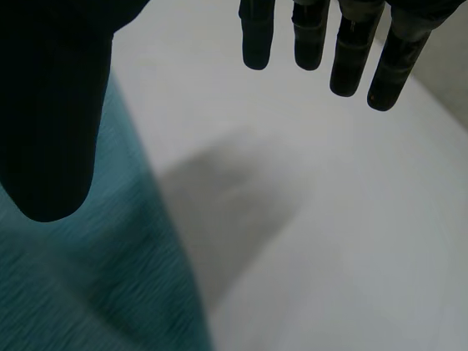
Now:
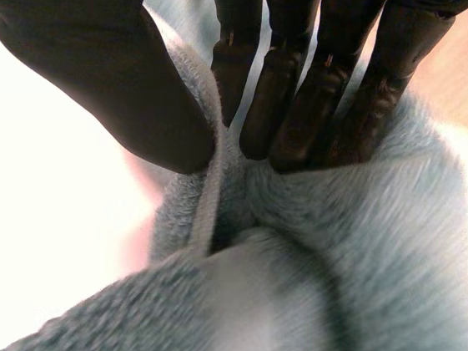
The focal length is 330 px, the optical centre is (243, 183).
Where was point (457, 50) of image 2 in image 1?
out of view
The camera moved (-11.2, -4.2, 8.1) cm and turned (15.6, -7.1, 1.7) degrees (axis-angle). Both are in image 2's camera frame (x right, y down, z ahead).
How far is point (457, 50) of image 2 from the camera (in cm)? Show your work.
Same point in image 1: out of view, so can't triangulate
Depth ≈ 60.8 cm
